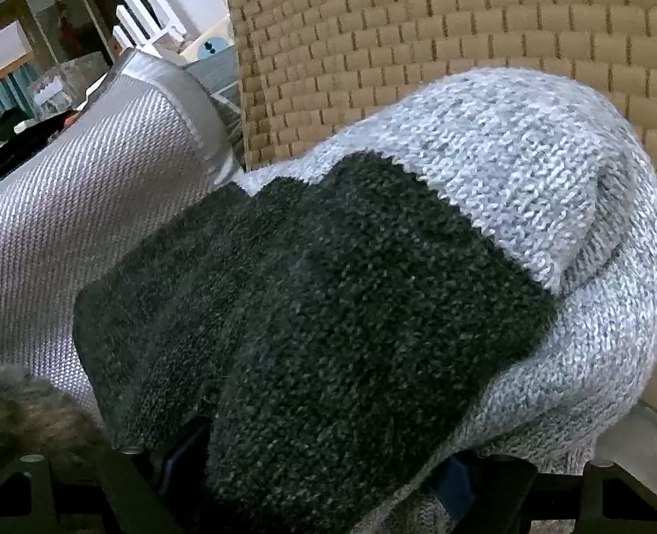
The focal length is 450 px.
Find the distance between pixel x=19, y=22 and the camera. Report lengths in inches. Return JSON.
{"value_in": 100.7}

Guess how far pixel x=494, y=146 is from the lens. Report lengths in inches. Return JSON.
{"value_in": 3.4}

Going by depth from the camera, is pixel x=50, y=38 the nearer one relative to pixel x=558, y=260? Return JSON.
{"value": false}

